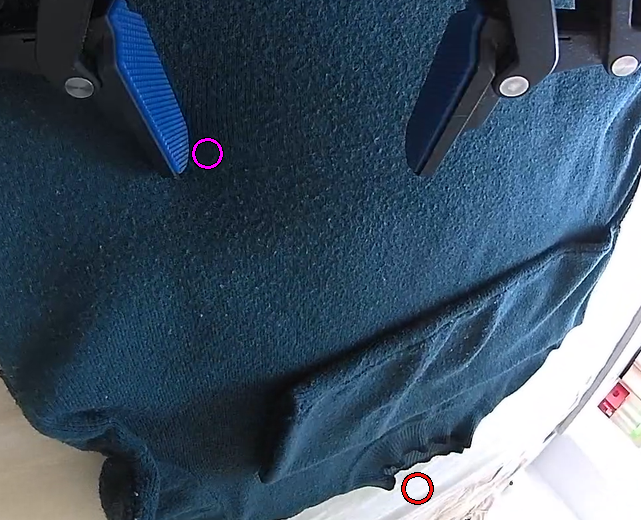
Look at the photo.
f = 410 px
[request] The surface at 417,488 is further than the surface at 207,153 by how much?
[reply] 0.396m
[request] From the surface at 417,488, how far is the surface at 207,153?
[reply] 0.563m
